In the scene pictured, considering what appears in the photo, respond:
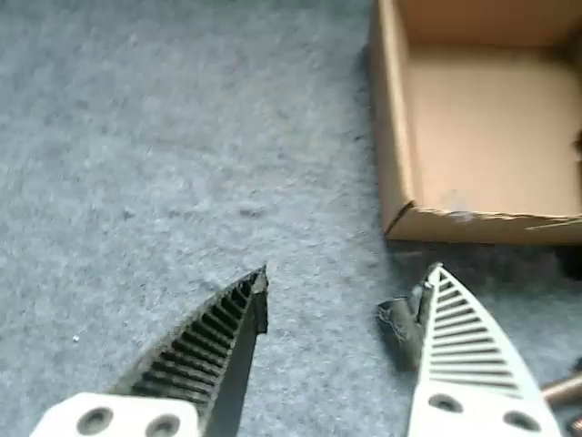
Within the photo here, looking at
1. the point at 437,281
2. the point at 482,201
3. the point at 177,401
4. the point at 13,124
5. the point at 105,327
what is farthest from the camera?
the point at 13,124

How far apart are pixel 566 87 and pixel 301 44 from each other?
183 mm

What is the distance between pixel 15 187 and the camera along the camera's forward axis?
24.5 centimetres

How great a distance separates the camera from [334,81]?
0.280m

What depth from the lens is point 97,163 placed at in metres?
0.252

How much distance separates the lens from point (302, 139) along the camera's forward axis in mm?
261

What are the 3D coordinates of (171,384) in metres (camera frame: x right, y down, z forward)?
(-0.025, 0.034, 0.086)

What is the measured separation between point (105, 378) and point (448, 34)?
0.979 feet

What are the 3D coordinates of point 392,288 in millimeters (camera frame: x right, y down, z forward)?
(55, 38, 224)

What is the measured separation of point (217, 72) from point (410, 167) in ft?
0.517

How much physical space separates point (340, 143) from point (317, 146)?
0.015 m

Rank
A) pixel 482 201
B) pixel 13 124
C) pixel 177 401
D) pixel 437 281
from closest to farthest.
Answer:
pixel 177 401 < pixel 437 281 < pixel 482 201 < pixel 13 124

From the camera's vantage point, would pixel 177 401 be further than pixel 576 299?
No

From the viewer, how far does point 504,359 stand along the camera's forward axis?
3.43 inches

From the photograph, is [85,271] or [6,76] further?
[6,76]

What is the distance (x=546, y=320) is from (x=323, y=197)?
136 mm

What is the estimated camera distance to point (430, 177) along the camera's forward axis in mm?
248

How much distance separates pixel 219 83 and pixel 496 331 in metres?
0.238

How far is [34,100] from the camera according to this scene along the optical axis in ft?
0.887

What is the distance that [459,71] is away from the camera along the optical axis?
11.05 inches

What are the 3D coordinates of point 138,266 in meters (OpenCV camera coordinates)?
(-0.084, 0.026, 0.227)

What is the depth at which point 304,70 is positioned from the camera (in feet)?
0.929

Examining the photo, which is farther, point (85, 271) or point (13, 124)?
point (13, 124)
